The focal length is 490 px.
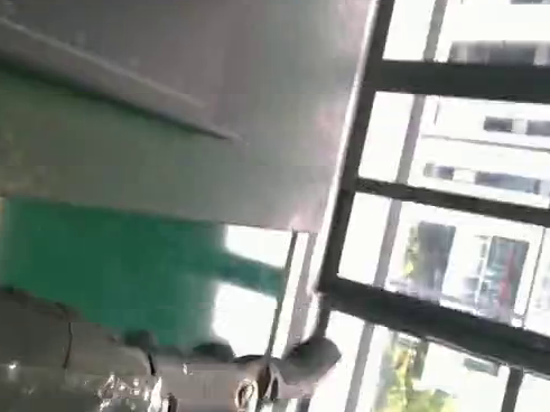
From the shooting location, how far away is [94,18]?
286 mm

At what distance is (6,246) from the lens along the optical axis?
1.060ft

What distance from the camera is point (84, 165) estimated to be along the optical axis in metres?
0.336

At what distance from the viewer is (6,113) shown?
271 mm

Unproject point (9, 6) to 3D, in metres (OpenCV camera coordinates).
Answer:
(-0.138, -0.104, 0.237)

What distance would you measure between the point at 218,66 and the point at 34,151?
17.8cm

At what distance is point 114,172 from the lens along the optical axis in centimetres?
36.4

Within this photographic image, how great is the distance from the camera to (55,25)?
26.3 centimetres

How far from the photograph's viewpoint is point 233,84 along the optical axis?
441 millimetres

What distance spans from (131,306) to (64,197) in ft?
0.559

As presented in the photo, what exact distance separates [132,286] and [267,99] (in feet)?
0.768

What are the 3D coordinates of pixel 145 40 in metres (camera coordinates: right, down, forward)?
(-0.091, -0.115, 0.328)

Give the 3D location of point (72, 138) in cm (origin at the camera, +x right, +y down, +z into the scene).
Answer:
(-13.9, -4.7, 31.9)

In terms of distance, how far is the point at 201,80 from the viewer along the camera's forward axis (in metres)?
0.394

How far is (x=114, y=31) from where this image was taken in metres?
0.303
